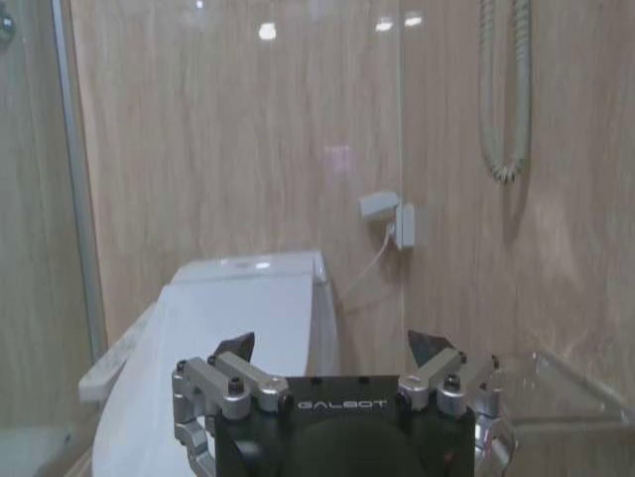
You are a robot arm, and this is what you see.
* **the spot at pixel <411, 72> z-depth:** 87.9 centimetres
* **depth of the lid at pixel <233, 313>:** 71.9 centimetres
* **camera-to-spot at pixel <97, 101> distance:** 103.6 centimetres
* **range to the spot at pixel <411, 80>:** 88.2 centimetres
